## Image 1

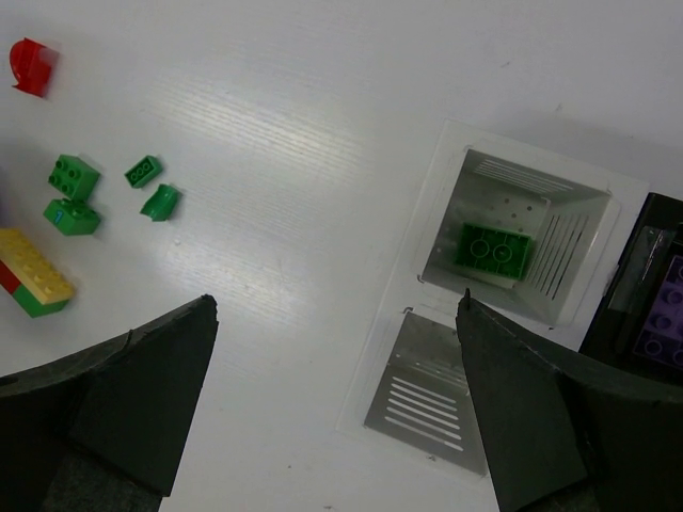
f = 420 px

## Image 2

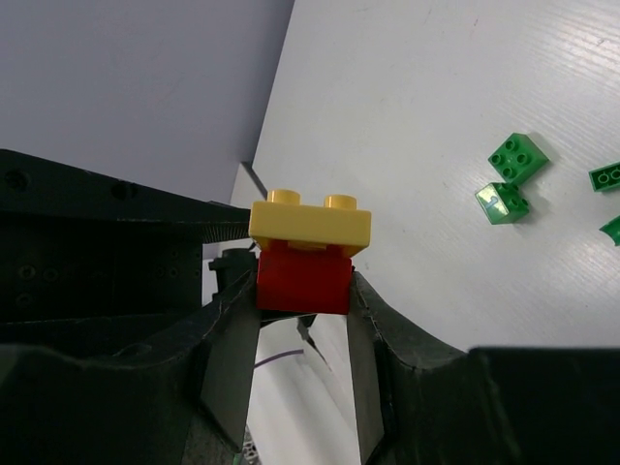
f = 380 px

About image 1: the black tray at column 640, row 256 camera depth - 20.7 centimeters.
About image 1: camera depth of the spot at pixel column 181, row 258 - 39.9 centimeters.
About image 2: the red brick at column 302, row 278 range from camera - 12.8 centimeters.
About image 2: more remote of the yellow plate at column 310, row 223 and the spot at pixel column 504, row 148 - The spot at pixel column 504, row 148.
